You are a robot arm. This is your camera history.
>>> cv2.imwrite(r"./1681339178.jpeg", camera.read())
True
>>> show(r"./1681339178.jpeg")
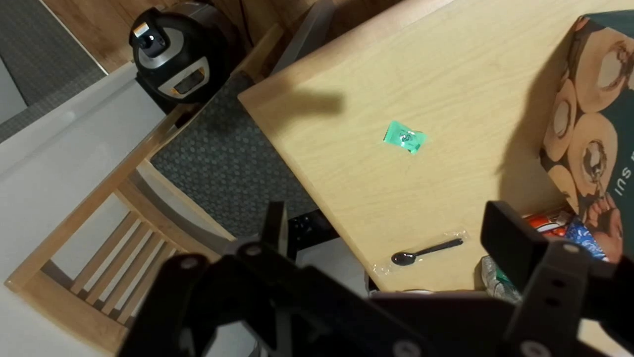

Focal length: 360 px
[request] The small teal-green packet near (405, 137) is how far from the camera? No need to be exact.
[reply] Around 55 centimetres
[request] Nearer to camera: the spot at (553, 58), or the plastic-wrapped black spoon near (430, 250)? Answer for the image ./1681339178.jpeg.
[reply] The spot at (553, 58)
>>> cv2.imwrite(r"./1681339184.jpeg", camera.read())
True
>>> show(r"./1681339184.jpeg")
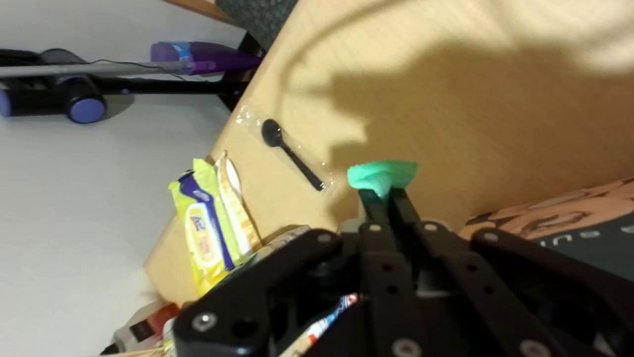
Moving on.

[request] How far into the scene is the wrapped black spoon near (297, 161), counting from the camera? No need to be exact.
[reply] Around 54 centimetres
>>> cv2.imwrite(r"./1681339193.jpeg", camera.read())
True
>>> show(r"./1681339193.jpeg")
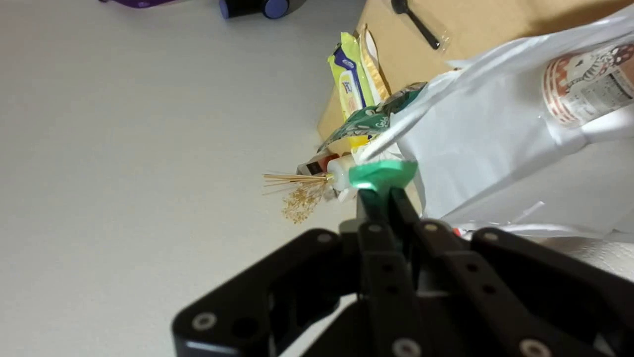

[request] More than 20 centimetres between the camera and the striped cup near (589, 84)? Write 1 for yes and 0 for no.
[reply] 1
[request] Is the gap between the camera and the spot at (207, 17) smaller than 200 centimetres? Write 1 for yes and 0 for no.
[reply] 1
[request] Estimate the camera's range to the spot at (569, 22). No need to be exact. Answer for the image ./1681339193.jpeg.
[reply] Around 43 centimetres
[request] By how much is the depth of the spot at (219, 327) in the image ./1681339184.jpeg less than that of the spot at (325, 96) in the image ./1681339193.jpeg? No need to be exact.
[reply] 110 centimetres
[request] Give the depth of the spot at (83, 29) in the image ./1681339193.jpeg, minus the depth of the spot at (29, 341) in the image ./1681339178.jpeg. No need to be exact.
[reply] 25 centimetres
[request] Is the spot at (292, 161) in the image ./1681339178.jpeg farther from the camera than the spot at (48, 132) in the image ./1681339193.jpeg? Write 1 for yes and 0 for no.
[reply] 0
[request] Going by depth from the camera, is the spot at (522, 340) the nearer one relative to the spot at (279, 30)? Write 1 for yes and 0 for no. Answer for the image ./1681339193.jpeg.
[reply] 1
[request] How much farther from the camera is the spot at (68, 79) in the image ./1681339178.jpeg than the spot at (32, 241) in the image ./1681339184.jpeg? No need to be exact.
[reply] 60 centimetres
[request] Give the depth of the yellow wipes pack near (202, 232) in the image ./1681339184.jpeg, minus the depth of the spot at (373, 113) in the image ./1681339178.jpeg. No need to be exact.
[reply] 10 centimetres
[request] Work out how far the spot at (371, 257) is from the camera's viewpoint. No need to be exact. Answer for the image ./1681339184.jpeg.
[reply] Around 10 centimetres
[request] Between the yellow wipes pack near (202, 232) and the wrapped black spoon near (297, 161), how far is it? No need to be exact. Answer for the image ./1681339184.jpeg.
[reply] Around 23 centimetres
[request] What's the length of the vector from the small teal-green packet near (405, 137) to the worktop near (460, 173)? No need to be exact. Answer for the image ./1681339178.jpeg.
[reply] Around 11 centimetres
